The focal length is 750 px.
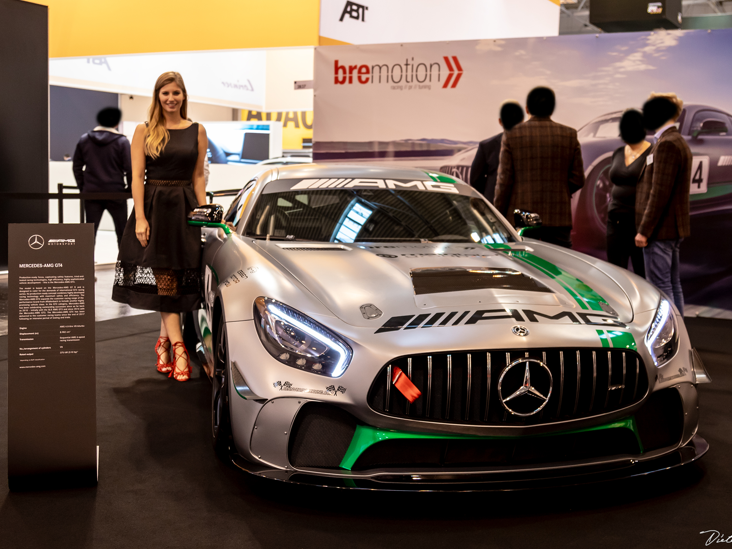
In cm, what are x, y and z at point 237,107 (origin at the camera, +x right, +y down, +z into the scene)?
(-235, -307, 1380)

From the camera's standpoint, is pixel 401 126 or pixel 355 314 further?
pixel 401 126

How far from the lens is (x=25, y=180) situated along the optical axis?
8.64 meters

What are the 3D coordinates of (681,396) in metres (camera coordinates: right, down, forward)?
(1.09, 0.42, 2.58)

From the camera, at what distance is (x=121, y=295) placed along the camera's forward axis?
4175mm

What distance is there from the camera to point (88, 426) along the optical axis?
2631 mm

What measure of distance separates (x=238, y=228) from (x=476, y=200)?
127 cm

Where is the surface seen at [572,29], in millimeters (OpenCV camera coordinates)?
(7297, -8654, 26365)

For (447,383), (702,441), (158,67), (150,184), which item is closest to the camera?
(447,383)

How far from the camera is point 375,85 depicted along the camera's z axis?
302 inches

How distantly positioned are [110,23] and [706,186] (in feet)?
25.8

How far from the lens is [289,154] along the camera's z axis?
43.4 ft

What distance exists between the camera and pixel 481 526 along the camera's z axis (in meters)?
2.39

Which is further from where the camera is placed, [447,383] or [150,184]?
[150,184]

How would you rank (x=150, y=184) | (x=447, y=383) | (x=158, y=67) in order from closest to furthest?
(x=447, y=383) → (x=150, y=184) → (x=158, y=67)

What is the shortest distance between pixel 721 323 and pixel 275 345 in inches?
208

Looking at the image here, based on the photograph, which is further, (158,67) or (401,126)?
(158,67)

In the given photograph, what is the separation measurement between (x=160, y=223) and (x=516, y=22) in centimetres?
981

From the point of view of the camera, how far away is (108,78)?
1215cm

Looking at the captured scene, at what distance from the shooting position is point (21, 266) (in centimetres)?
251

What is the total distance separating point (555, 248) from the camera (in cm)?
367

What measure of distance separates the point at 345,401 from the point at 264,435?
0.30 m

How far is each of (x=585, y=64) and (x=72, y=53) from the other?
732 centimetres
